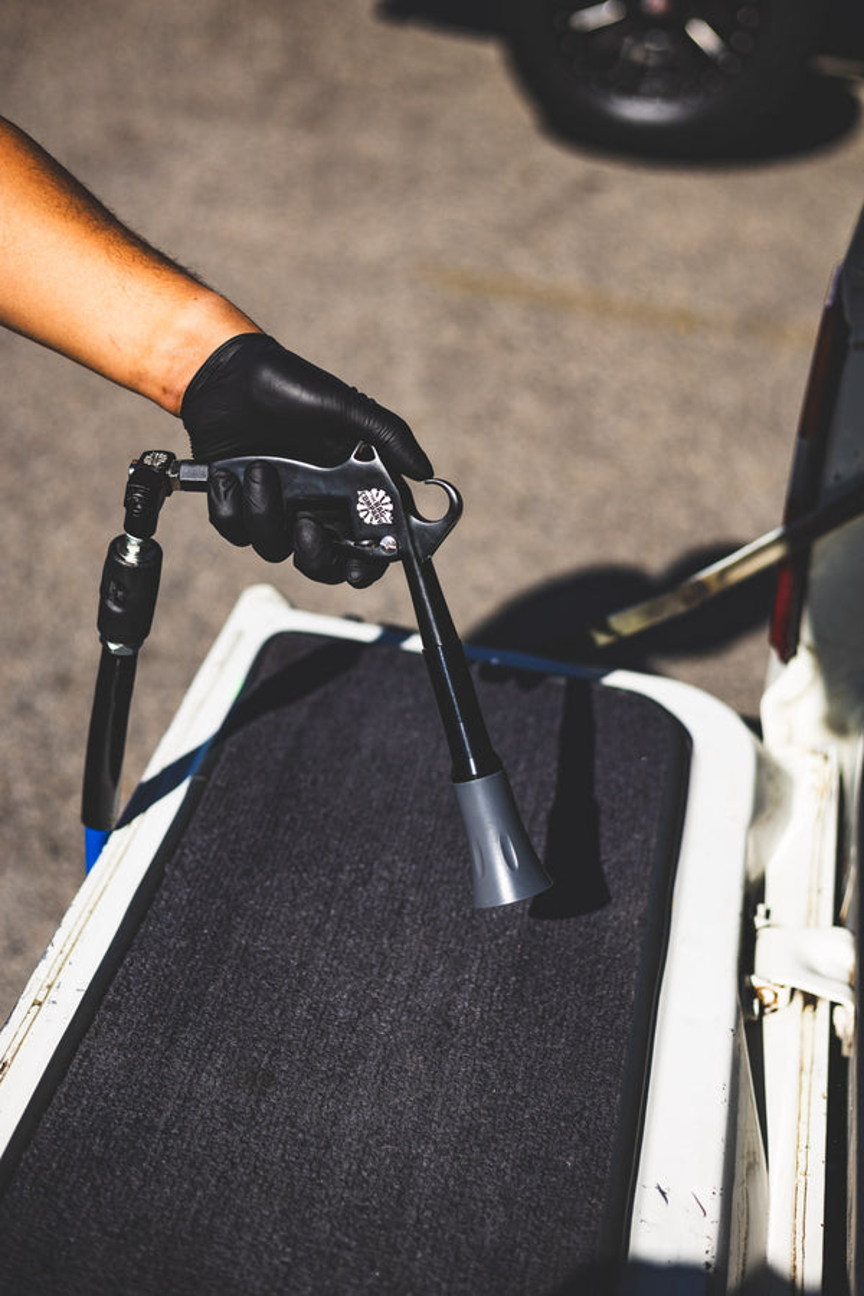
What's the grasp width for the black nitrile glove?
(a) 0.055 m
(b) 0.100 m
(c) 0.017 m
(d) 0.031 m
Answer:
(b)
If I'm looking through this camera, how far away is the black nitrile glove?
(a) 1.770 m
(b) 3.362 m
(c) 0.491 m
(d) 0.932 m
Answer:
(d)
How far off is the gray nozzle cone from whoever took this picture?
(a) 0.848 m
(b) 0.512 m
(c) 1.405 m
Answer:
(a)
